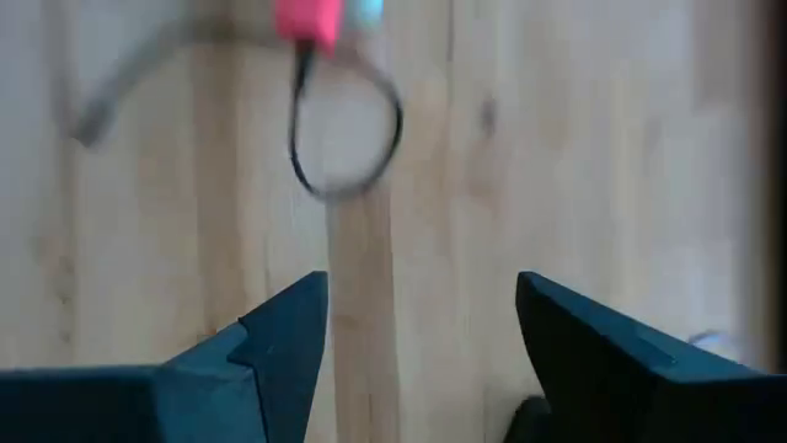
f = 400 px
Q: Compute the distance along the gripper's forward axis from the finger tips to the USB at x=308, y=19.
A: 144 mm
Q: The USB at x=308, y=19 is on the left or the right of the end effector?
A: left
